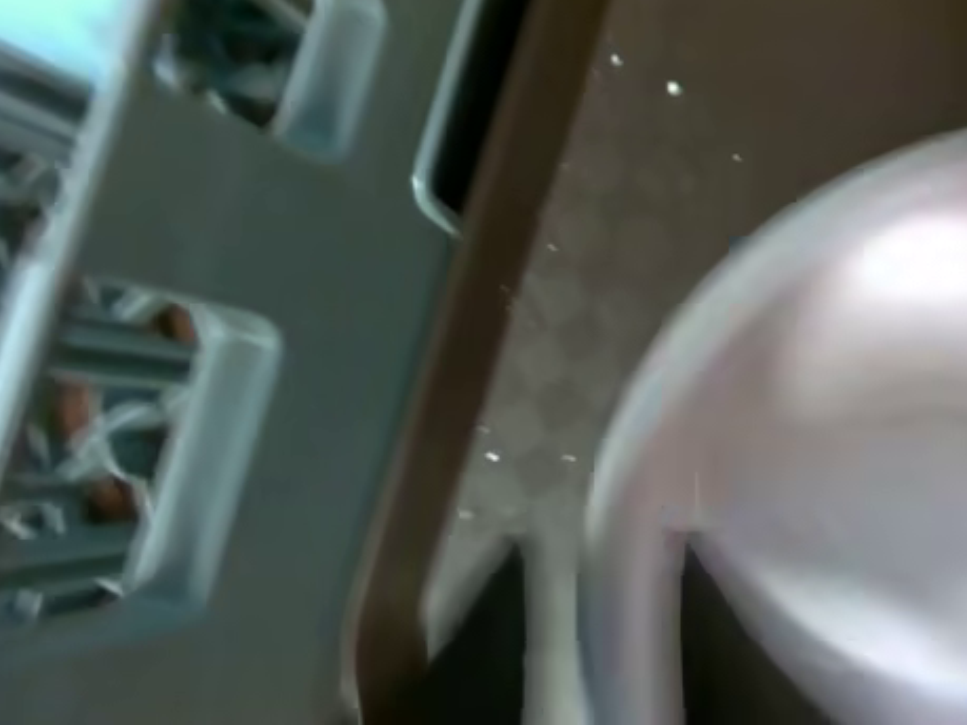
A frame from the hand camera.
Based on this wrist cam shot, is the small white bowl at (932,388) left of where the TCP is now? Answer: no
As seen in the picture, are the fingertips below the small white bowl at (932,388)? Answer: yes
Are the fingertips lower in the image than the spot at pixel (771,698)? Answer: no
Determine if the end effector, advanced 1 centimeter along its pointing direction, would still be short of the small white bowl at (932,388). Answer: yes
